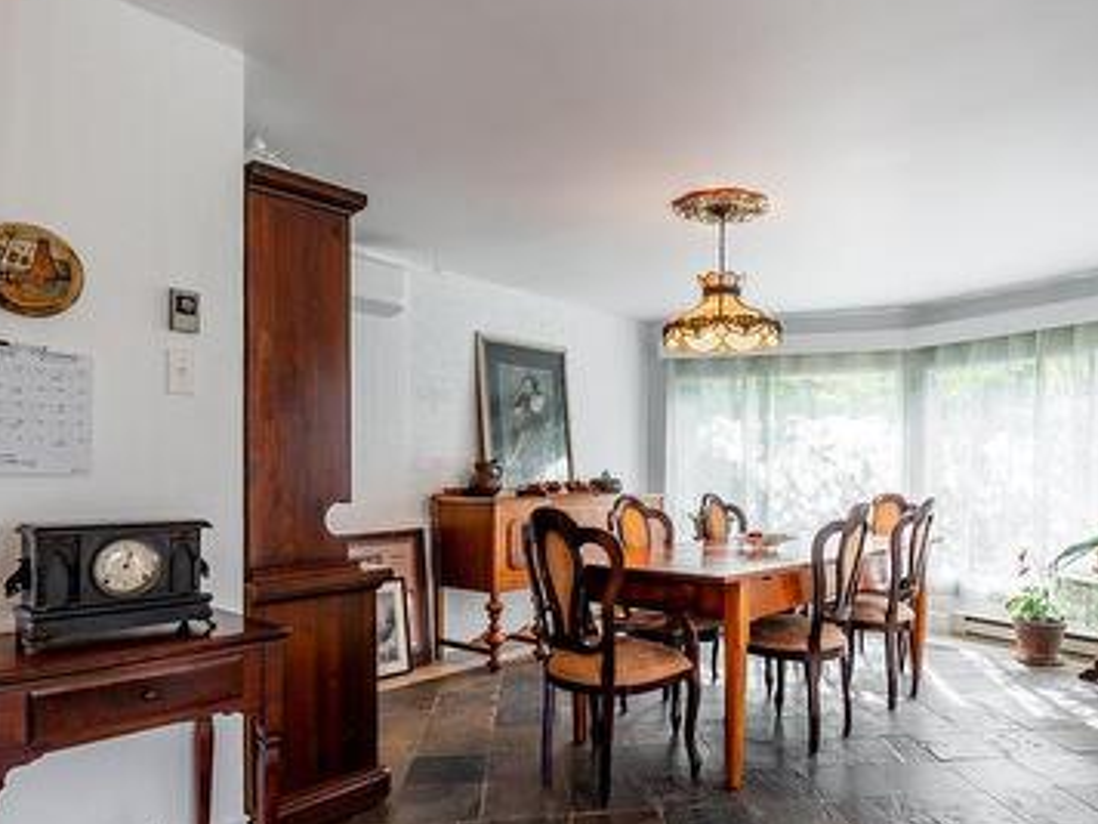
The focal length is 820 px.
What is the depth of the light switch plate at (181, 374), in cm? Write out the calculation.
Edges: (179, 347), (179, 395)
Physical size: about 12.8 cm
Size in the image = 395 - 347 = 48 px
Distance from the camera = focal length * physical size / size in the image = 820 * 12.8 / 48 = 218.7 cm
